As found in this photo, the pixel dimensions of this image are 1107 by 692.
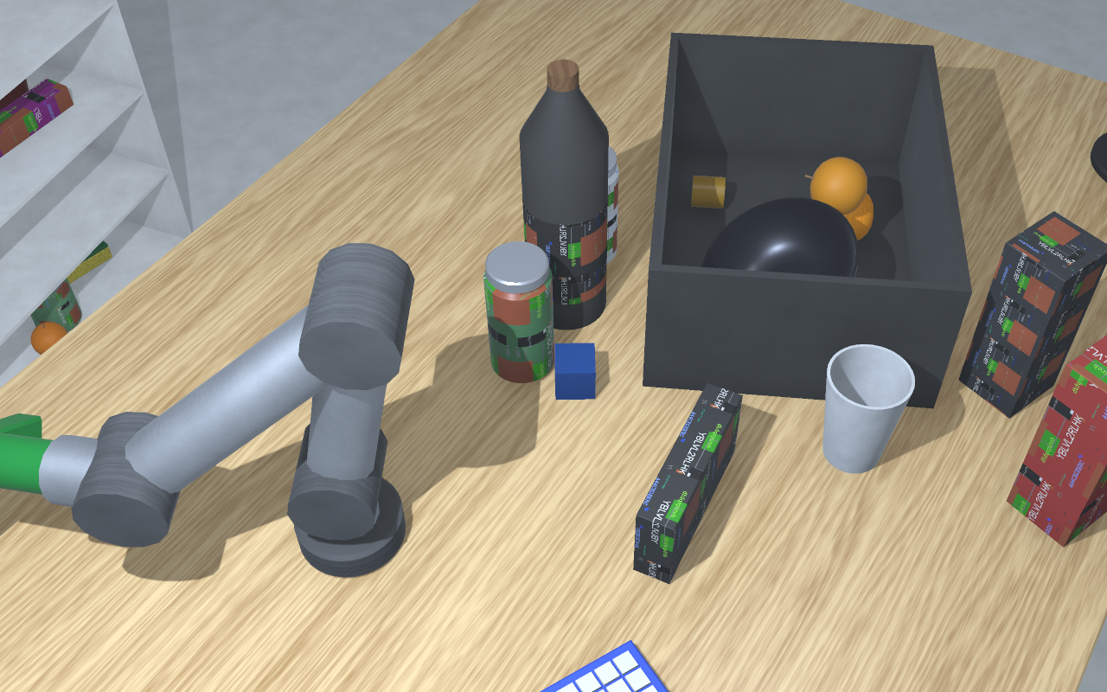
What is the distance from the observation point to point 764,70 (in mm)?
1439

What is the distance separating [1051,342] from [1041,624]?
27.2 centimetres

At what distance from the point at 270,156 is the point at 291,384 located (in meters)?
1.671

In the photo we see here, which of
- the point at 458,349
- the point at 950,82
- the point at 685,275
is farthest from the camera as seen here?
the point at 950,82

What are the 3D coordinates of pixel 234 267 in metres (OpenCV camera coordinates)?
(-0.371, -0.091, 1.419)

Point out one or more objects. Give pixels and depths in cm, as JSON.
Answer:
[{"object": "cube", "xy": [575, 371], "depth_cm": 124.5}, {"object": "bottle", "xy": [567, 195], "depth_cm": 119.8}]

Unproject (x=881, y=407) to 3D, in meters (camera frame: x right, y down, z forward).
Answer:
(0.299, 0.056, 1.112)

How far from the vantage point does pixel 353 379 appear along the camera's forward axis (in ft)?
3.065

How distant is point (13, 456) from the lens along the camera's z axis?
102.8 cm

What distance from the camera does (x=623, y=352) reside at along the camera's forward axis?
1.318 m

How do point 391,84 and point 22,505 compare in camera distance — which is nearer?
point 22,505

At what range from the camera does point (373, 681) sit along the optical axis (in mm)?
1064

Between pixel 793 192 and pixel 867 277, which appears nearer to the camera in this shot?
pixel 867 277

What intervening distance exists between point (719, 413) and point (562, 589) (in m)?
0.219

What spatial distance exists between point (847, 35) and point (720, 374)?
694mm

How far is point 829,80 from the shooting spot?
56.64 inches

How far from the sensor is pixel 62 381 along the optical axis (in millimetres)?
1306

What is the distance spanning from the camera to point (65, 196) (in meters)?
2.163
